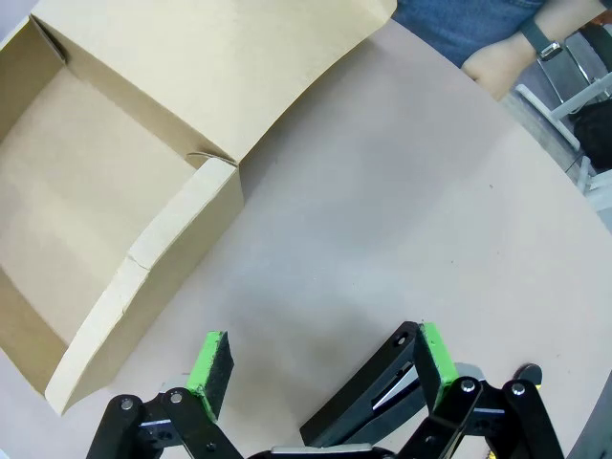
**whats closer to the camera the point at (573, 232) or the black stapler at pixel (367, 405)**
Going with the black stapler at pixel (367, 405).

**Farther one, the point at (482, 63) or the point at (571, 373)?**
That's the point at (482, 63).

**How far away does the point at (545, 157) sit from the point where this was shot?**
The point at (545, 157) sits about 30.4 centimetres away.

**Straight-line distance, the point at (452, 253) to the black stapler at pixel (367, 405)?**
It's about 14.1 centimetres.

